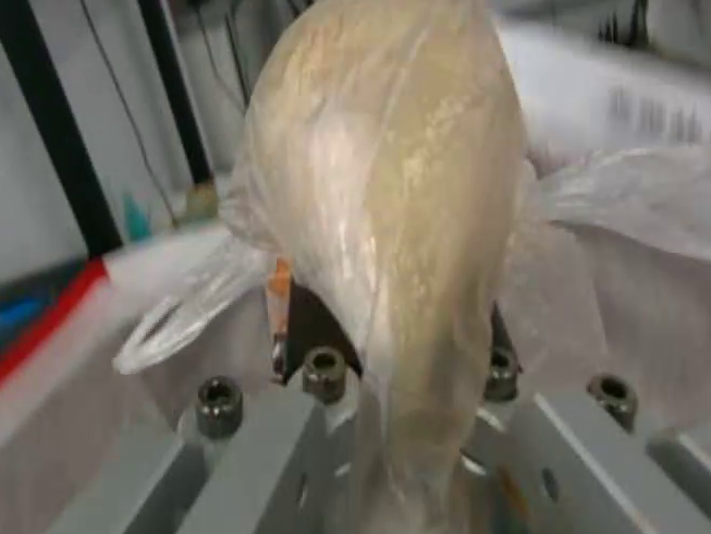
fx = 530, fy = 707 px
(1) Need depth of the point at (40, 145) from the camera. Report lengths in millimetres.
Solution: 873 mm
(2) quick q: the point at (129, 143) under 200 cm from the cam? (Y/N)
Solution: Y
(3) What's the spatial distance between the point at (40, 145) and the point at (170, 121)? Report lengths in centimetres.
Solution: 51.4 cm
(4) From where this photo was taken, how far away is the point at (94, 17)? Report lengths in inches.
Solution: 41.6 in
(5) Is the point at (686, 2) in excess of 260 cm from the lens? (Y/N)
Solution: N
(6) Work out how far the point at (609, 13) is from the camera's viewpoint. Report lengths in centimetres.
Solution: 281.0 cm
